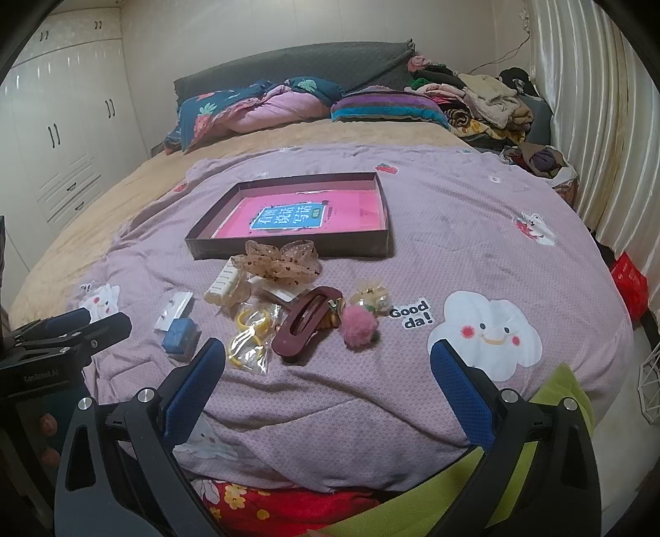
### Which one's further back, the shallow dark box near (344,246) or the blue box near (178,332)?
the shallow dark box

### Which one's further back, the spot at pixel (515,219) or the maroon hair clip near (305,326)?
the spot at pixel (515,219)

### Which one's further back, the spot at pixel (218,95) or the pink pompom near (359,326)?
the spot at pixel (218,95)

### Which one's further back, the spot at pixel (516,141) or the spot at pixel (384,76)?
the spot at pixel (384,76)

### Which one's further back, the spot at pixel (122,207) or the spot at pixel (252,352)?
the spot at pixel (122,207)

